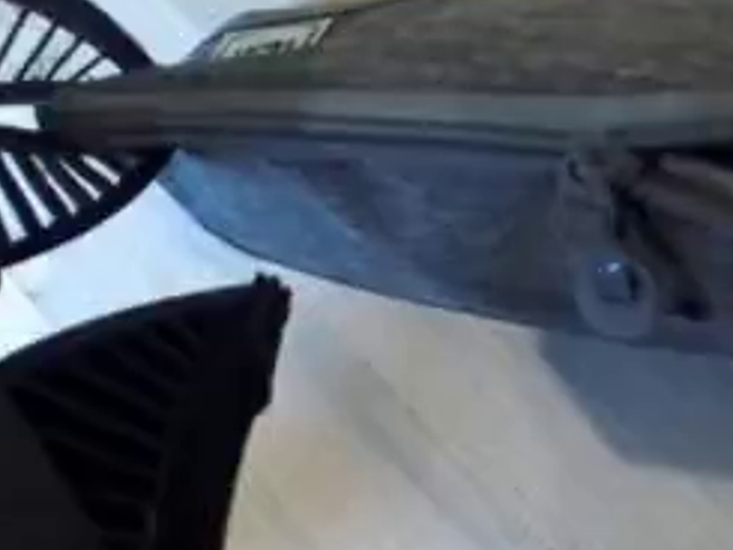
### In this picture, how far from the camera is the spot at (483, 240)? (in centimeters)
Approx. 21.3 cm

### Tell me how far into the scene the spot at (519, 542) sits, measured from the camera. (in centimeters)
Approx. 31.7 cm

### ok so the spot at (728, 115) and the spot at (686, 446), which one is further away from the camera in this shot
The spot at (686, 446)

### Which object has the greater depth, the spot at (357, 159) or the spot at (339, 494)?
The spot at (339, 494)

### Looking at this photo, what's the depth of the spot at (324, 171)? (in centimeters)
Approx. 22.9 cm

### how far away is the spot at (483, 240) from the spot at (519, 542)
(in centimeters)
Approx. 13.5 cm

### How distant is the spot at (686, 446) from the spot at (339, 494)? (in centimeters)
Approx. 12.2 cm

